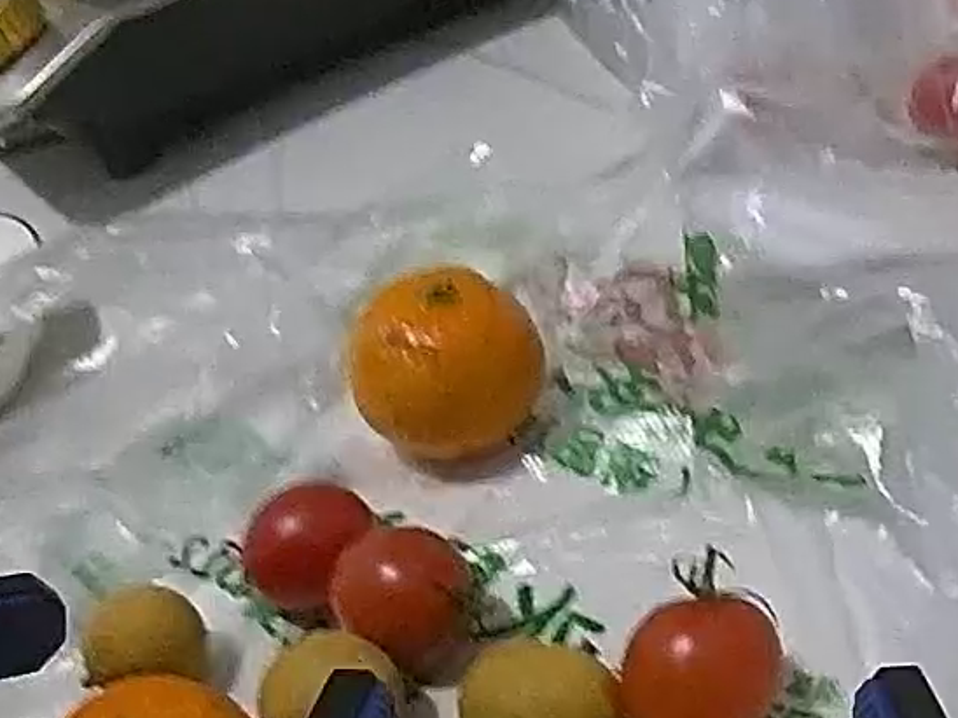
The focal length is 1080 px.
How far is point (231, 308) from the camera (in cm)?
25.6
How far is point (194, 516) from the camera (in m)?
0.24
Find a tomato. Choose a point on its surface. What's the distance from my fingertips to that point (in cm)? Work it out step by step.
Where the fingertips would meet: pixel (629, 705), depth ≈ 12.9 cm
Tomato: pixel (303, 530), depth ≈ 20.7 cm
Forward = object depth - fingertip depth = 20.7 - 12.9 = 7.8 cm
Right of the fingertips ≈ -6.4 cm
Down from the fingertips ≈ -1.2 cm
Distance = √(forward² + right² + down²) = √(7.8² + (-6.4)² + (-1.2)²) = 10.2 cm
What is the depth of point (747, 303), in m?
0.23
